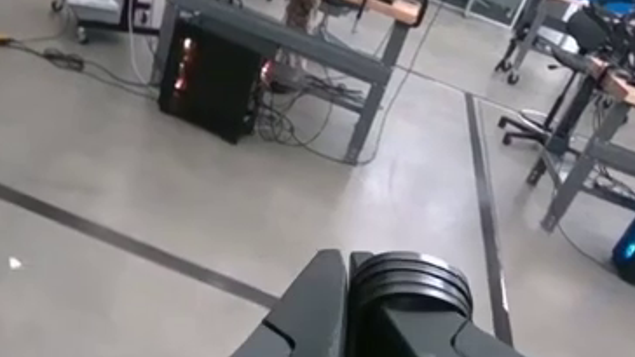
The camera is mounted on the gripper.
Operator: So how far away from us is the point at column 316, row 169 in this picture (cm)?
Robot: It's roughly 286.8 cm from the lens.
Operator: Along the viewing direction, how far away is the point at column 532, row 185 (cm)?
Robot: Its depth is about 364.9 cm.
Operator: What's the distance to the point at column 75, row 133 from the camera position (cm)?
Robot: The depth is 241.0 cm.
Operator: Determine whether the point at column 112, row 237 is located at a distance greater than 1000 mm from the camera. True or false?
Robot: true
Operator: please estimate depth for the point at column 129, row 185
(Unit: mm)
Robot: Maybe 2204 mm.
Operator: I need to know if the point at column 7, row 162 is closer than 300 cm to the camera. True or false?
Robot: true
